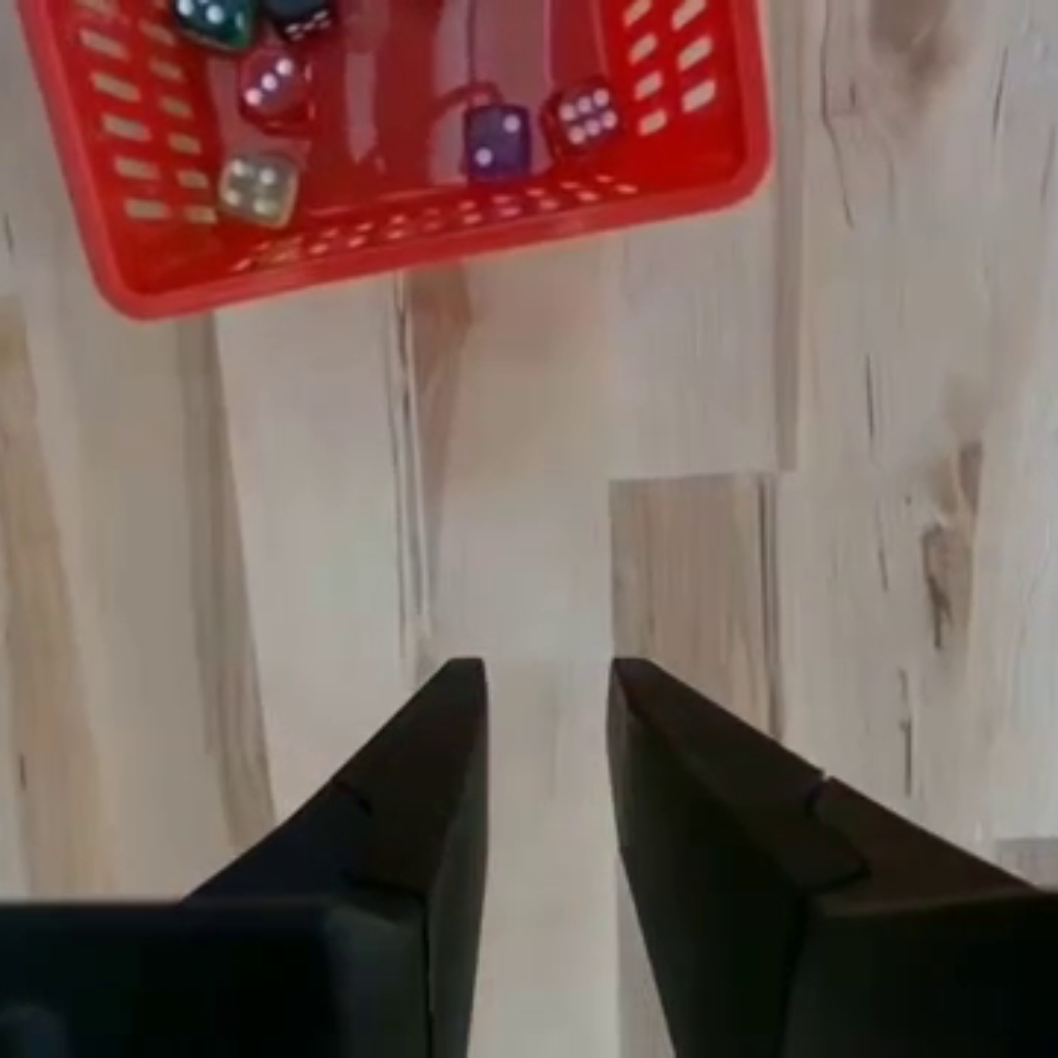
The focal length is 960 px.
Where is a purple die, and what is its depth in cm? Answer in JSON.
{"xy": [498, 148], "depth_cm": 19.4}
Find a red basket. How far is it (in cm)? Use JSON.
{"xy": [427, 57], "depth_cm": 20.1}
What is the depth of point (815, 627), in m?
0.23
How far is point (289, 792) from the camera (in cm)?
24.7
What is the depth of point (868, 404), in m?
0.22
